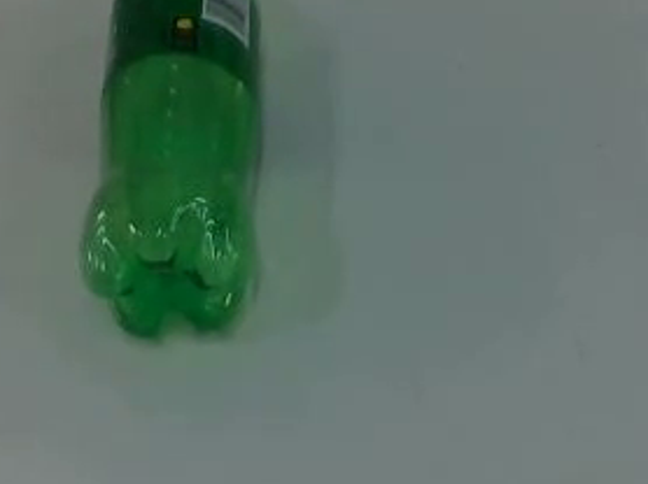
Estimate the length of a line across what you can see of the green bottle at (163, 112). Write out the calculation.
True size ≈ 5.9 cm
Endpoints: (104, 110), (260, 116)
Size in the image = √((260 - 104)² + (116 - 110)²) = 156 px
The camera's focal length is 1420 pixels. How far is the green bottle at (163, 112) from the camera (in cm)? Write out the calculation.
Depth = focal length × true size / size in the image = 1420 × 5.9 / 156 = 53.7 cm
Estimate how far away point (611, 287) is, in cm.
53.1
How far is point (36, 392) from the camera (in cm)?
50.7
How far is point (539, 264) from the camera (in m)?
0.541
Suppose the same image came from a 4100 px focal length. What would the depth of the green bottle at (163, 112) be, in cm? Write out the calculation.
Depth = focal length × true size / size in the image = 4100 × 5.9 / 156 = 155.1 cm
